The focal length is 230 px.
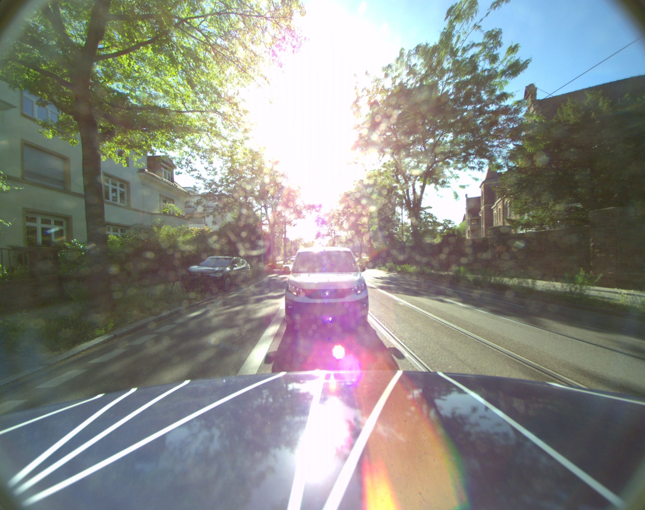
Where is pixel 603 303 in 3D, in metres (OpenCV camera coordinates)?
(7.51, 1.24, 6.07)

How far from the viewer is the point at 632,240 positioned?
290 inches

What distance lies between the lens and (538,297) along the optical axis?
7.43m

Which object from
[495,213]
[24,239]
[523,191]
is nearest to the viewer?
[24,239]

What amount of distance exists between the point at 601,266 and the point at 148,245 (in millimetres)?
18878

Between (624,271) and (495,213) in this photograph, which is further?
(495,213)

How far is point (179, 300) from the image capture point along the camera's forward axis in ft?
25.6

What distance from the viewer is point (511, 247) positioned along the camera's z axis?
1189 cm

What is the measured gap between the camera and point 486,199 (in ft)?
181

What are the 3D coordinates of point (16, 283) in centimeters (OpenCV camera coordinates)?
(-861, 71, 634)

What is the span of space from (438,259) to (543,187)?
25.6 ft

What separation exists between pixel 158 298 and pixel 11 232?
8.80 m

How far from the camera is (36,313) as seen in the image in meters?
6.56

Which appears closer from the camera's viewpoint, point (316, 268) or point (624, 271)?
point (316, 268)

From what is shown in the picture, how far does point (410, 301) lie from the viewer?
7.91m

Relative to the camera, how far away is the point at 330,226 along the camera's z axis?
76.0 metres

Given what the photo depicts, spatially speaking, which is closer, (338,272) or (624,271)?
(338,272)

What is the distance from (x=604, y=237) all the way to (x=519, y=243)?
344cm

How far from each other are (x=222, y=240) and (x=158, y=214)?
8.40 meters

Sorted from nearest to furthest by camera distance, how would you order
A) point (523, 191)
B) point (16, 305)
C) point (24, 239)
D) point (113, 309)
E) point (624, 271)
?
point (113, 309) < point (16, 305) < point (624, 271) < point (24, 239) < point (523, 191)

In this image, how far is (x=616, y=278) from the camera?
25.3 ft

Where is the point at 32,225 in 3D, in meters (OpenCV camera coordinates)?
(-13.97, -1.52, 10.86)

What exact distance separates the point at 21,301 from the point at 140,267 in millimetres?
4992
